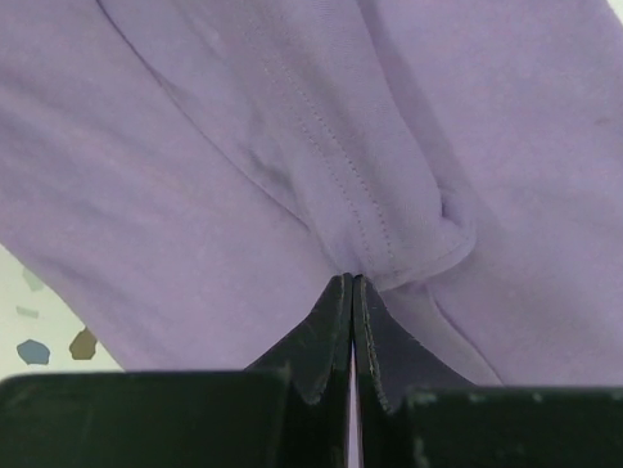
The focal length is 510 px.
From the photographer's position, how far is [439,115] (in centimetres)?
16.8

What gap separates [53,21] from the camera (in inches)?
7.63

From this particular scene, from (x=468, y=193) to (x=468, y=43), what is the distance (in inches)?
1.97

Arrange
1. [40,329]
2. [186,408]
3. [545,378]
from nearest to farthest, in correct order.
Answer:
[186,408], [545,378], [40,329]

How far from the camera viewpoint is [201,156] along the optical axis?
0.191 metres

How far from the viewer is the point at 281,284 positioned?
194 millimetres

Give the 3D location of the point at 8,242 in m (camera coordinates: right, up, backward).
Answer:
(-0.120, -0.003, -0.210)

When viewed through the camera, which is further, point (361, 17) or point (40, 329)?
point (40, 329)

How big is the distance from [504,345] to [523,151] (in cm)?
7.0

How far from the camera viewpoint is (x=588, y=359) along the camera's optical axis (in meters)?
0.173

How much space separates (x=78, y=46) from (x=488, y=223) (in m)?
0.163

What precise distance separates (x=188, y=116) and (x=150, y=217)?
4.2 centimetres

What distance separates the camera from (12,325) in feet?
0.758

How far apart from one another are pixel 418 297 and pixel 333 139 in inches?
2.49

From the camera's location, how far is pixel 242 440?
0.032m

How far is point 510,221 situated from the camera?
0.168 meters

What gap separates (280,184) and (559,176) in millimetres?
96

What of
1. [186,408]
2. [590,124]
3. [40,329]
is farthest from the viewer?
[40,329]

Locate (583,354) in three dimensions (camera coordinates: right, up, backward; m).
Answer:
(0.098, -0.043, -0.173)

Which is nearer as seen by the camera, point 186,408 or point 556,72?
point 186,408

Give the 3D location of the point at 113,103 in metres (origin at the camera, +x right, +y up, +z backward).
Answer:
(-0.073, 0.049, -0.194)

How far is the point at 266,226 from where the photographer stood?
191 millimetres

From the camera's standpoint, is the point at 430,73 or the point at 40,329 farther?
the point at 40,329
